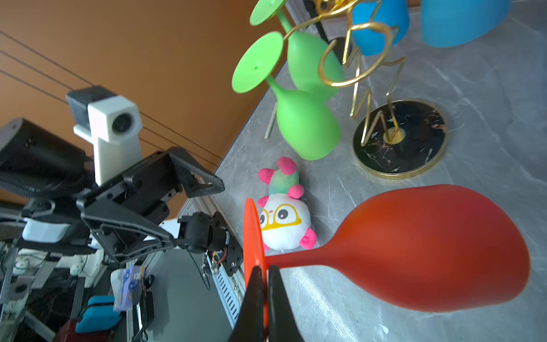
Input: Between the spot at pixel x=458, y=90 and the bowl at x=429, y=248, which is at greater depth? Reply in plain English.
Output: Farther: the spot at pixel x=458, y=90
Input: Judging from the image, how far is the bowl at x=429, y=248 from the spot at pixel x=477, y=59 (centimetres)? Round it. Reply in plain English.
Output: approx 45 centimetres
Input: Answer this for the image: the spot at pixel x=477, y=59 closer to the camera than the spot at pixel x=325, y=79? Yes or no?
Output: No.
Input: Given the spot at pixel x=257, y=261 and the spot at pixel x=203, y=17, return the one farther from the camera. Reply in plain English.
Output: The spot at pixel x=203, y=17 is more distant.
